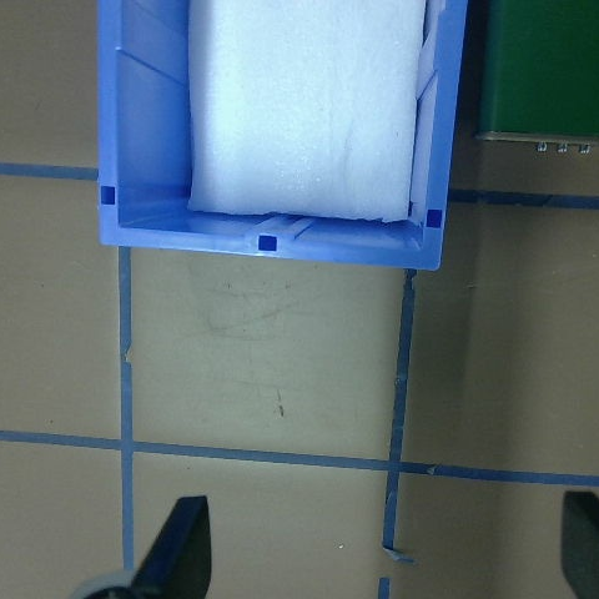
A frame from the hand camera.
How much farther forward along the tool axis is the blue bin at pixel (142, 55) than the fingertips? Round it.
About 21 centimeters
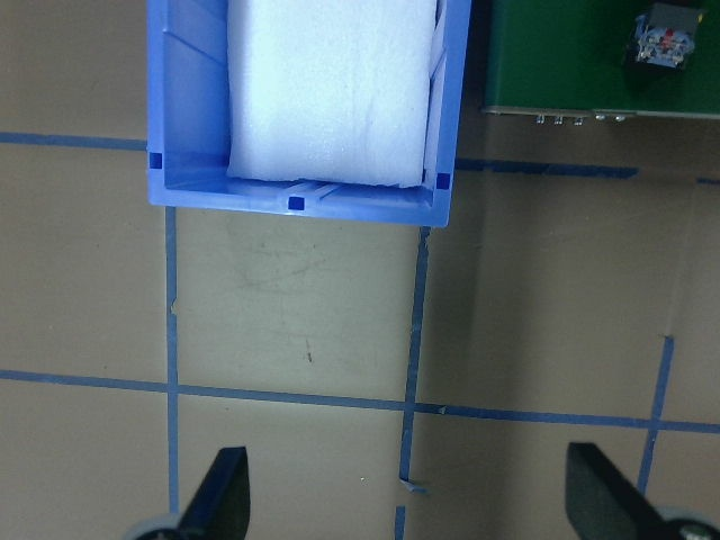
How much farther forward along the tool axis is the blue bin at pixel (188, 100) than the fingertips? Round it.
About 23 centimeters
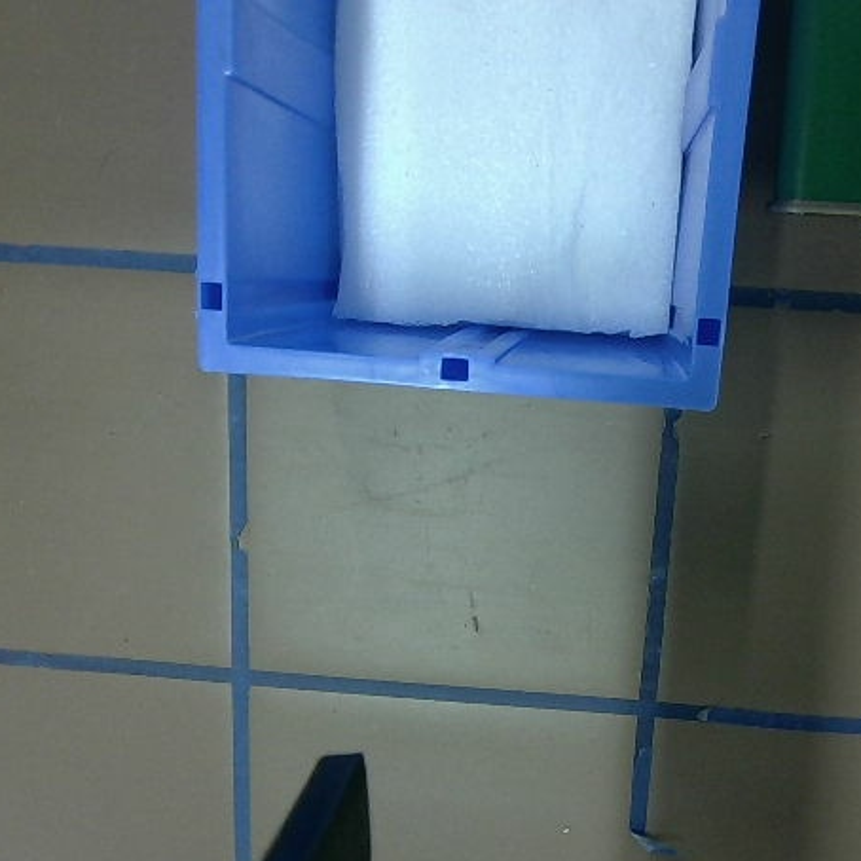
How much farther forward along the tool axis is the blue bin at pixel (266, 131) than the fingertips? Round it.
About 21 centimeters
